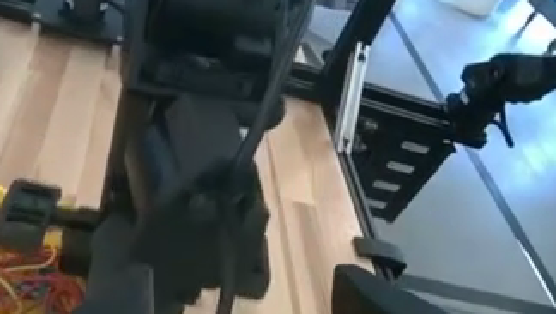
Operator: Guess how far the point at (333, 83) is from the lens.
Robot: I'd say 815mm.
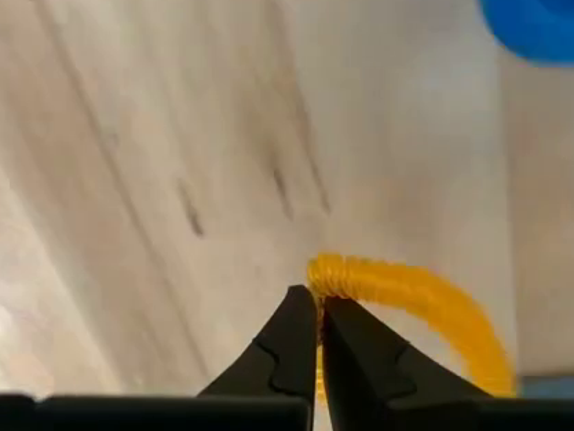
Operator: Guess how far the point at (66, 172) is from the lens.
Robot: I'd say 123mm.
